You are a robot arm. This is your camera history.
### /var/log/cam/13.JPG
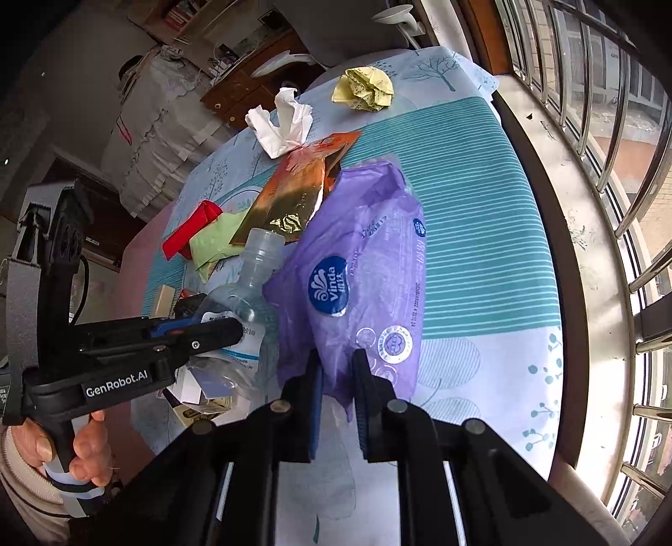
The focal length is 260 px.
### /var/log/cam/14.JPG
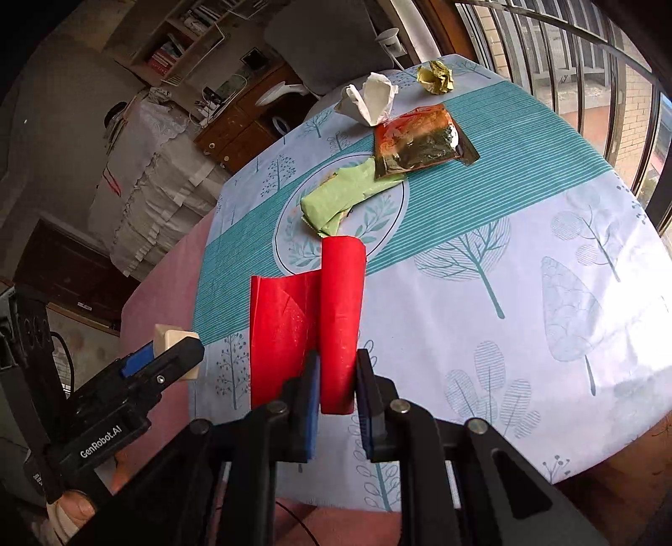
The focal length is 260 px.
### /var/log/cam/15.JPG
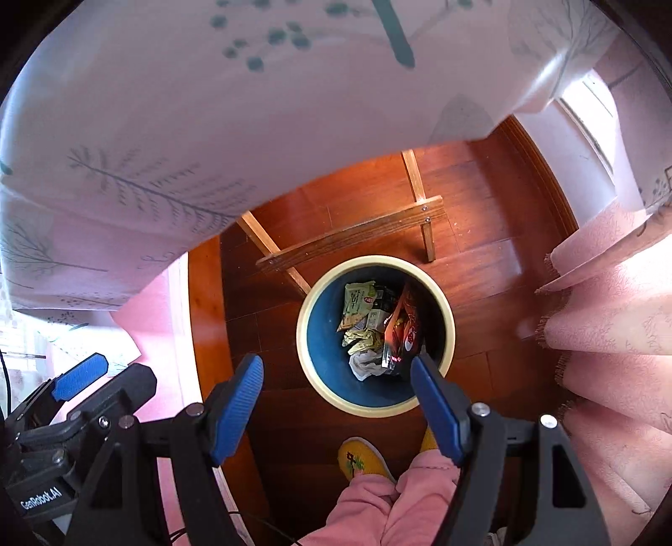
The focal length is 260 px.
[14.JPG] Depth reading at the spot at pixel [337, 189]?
28.1 cm.
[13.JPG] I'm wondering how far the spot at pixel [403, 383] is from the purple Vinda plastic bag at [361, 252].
7.1 cm.
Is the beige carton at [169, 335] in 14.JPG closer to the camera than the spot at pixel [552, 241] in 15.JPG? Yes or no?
Yes.
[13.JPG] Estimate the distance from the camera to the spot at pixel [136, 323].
14.1 cm.
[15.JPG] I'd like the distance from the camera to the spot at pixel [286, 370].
68.4 cm.
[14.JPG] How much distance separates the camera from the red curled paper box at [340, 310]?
12.0 cm.
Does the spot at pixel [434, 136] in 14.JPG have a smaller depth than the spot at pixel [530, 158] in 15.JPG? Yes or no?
Yes.
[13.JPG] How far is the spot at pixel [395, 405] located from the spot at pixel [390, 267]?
6.4 cm.
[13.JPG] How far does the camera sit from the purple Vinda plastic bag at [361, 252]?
11.3 cm.
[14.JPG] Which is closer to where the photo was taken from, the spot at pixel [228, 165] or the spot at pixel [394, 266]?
The spot at pixel [394, 266].
